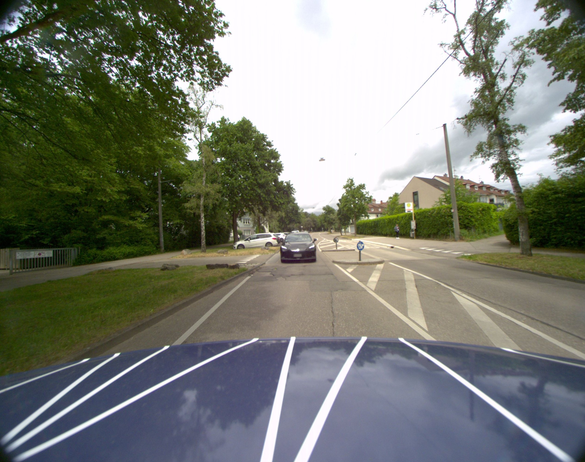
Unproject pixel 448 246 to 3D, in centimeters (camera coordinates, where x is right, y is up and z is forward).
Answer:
(1232, -120, 1657)

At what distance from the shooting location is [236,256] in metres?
15.2

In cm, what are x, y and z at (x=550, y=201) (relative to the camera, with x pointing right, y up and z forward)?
(1161, 131, 943)

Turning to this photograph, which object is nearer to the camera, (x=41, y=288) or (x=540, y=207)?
(x=41, y=288)

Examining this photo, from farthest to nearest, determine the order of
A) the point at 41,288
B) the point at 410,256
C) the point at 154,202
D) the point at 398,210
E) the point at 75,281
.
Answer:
the point at 398,210
the point at 154,202
the point at 410,256
the point at 75,281
the point at 41,288

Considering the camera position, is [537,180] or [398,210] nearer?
[537,180]

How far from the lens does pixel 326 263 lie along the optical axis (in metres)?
12.2

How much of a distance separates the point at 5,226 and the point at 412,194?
5810 centimetres

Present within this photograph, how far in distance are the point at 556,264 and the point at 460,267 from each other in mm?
2865

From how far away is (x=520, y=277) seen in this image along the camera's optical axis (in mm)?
6980

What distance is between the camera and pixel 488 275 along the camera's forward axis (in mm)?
7838

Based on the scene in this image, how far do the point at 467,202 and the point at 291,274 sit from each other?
32758 millimetres

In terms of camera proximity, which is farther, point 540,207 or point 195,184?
point 195,184

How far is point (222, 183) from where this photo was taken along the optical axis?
1989 cm

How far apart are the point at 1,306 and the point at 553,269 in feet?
55.3

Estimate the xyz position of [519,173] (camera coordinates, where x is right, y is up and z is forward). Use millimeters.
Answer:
(8977, 2266, 8293)

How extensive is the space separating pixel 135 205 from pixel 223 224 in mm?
10963

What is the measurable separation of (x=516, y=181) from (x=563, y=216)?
3278mm

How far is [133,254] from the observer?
649 inches

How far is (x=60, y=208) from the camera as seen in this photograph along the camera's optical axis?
1619 centimetres

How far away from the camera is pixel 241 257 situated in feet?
47.6

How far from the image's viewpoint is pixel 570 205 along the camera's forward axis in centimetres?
877

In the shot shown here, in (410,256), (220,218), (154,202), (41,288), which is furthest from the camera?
(220,218)
